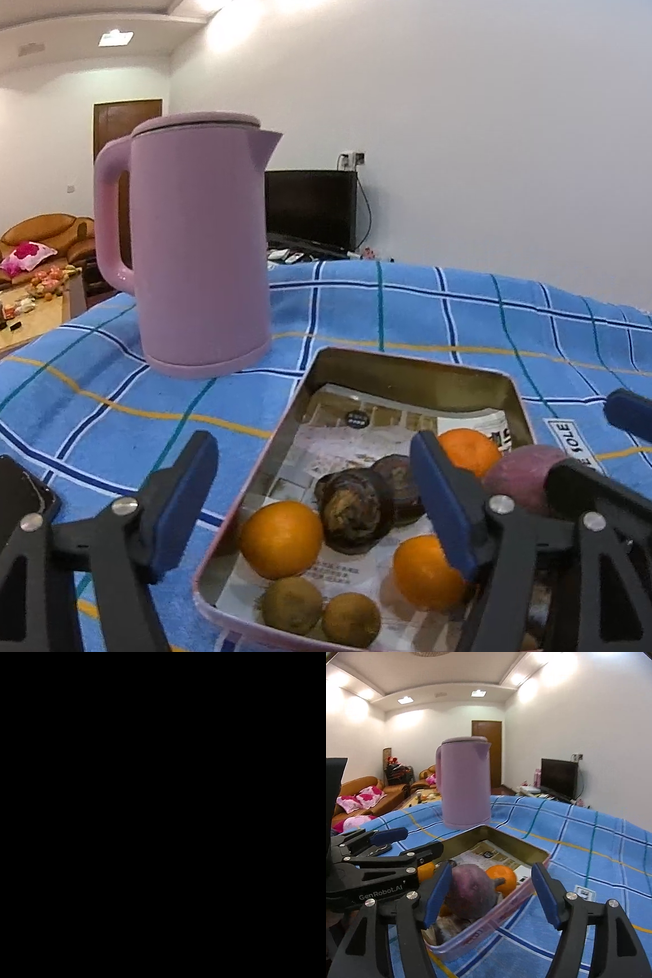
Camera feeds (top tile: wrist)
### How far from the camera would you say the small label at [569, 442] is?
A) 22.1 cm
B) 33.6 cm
A) 22.1 cm

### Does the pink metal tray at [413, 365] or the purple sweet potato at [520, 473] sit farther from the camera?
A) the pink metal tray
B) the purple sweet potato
A) the pink metal tray

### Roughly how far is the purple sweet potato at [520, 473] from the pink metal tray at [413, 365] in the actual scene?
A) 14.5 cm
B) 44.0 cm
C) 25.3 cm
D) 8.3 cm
A) 14.5 cm

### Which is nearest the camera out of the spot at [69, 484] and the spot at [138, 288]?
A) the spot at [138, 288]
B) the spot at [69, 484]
B) the spot at [69, 484]

